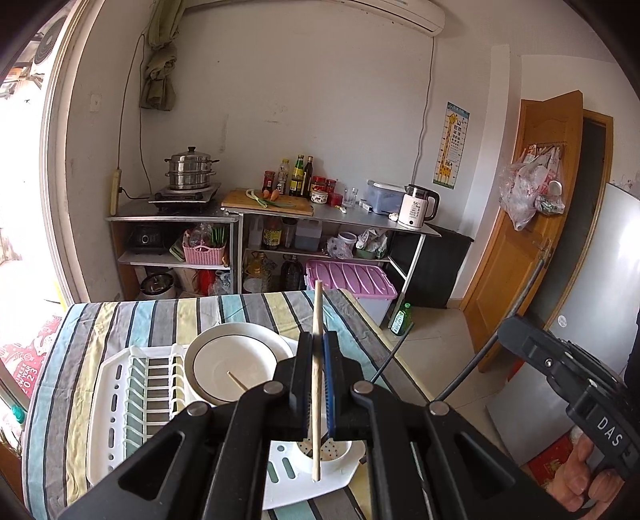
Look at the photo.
viewer distance to the white bowl at 232,368: 32 cm
the table stand kitchen shelves at 320,216 depth (from camera): 118 cm
the purple-lidded box at 352,280 vs the white cup at 340,460 closest: the white cup
pixel 452,346 camera range: 156 cm
pixel 403,294 z distance from camera: 151 cm
